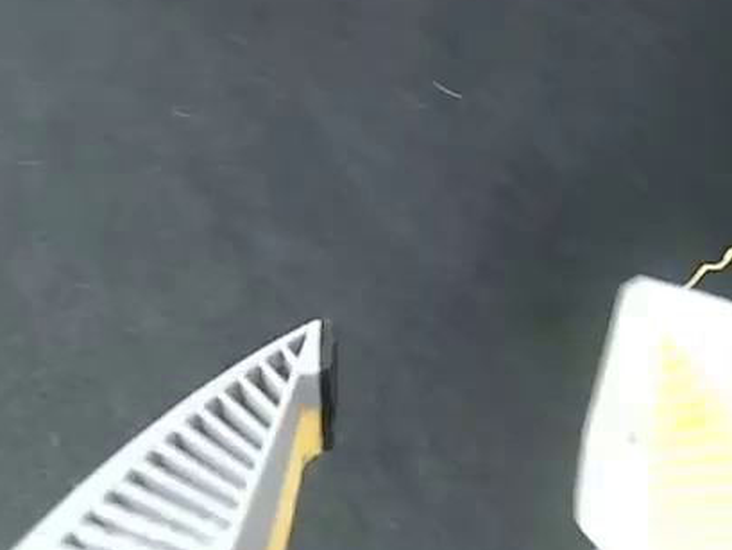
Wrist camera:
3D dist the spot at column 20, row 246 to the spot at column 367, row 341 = 10.4 cm
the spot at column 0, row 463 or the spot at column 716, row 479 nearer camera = The spot at column 716, row 479
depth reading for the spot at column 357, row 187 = 20.9 cm
